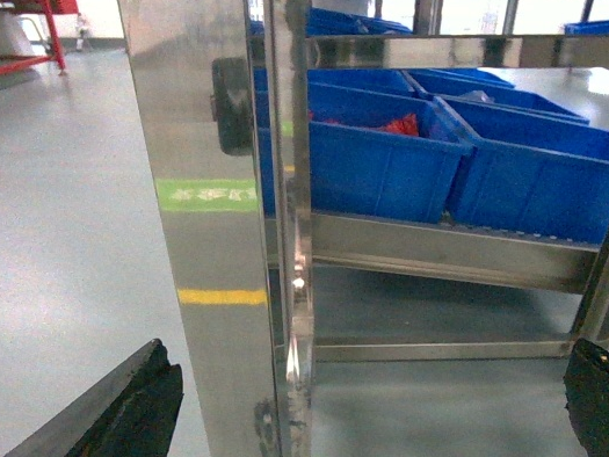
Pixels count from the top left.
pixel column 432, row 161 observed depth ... 0.832 metres
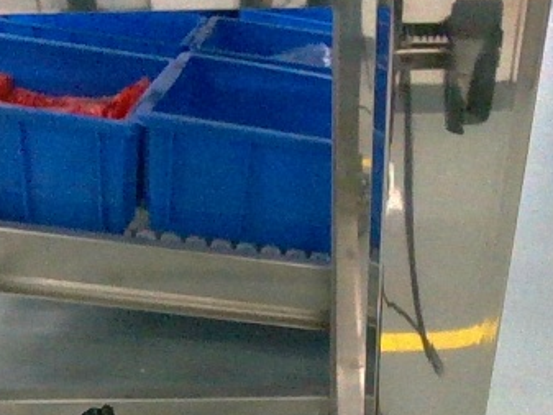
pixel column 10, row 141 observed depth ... 0.877 metres
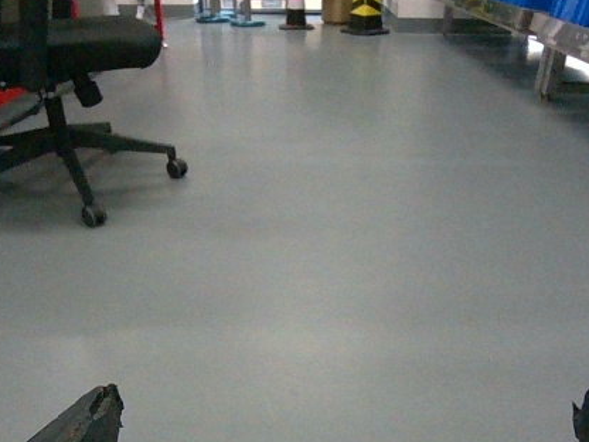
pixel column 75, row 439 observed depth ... 0.082 metres
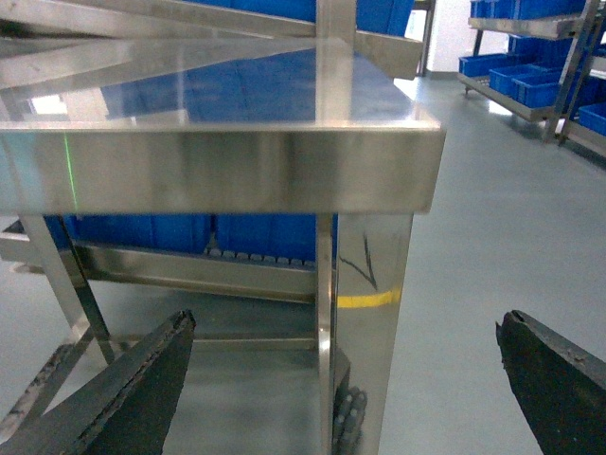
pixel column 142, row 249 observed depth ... 0.919 metres
